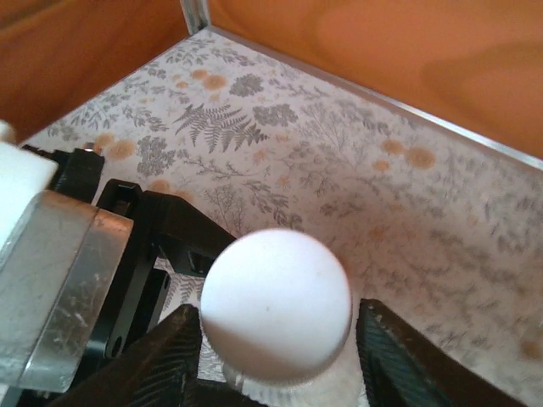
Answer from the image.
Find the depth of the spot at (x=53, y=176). 0.086 metres
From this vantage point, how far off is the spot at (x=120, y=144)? 0.505 metres
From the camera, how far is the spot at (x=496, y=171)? 0.424 metres
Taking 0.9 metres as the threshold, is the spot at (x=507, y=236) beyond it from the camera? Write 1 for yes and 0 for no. 0
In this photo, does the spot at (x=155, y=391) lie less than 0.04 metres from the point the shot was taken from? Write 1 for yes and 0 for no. 0
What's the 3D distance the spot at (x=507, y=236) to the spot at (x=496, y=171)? 0.096 metres
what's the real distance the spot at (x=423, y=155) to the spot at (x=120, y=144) 0.443 metres
